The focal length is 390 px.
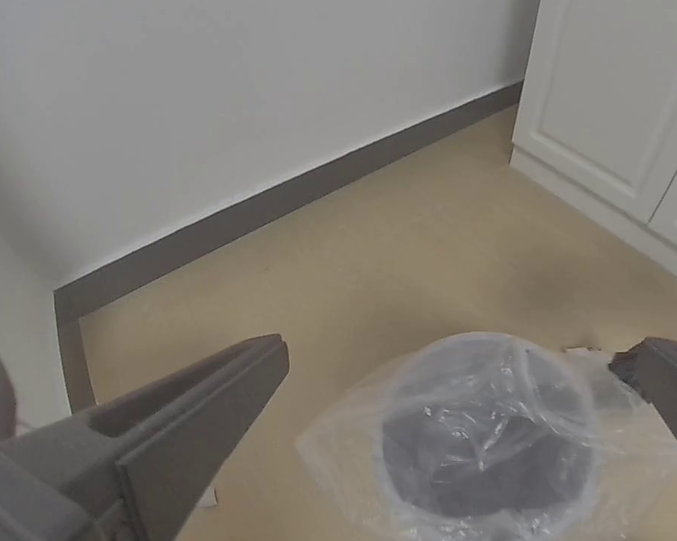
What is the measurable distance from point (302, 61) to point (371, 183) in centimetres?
37.0

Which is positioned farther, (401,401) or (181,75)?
(181,75)

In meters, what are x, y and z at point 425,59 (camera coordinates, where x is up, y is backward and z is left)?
(0.492, -0.804, -0.188)

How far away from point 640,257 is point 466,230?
0.41 metres

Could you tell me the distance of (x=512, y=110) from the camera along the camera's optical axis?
1082mm

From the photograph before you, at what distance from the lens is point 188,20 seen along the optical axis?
52.0 cm

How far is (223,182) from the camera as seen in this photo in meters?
0.77

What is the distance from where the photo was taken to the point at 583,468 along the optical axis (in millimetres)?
325

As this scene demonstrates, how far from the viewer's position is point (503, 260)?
773 millimetres

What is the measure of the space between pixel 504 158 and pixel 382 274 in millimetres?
501

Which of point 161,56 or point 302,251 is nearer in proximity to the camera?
point 161,56

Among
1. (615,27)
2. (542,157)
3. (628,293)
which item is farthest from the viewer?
(542,157)

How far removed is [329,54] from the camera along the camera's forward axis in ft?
2.24

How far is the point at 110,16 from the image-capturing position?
463 millimetres

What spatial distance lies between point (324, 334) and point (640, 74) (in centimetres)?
75.4

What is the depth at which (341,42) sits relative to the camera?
0.67m

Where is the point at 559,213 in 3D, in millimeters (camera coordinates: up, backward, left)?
(116, -819, -519)

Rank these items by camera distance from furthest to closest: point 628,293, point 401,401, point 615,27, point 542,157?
point 542,157, point 628,293, point 615,27, point 401,401

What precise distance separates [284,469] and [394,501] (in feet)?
1.02

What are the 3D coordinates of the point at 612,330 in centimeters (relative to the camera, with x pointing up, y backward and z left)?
(-14.5, -63.3, -50.3)

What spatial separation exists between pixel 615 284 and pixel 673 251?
155mm

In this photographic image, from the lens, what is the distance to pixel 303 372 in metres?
0.69

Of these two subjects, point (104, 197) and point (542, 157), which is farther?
point (542, 157)
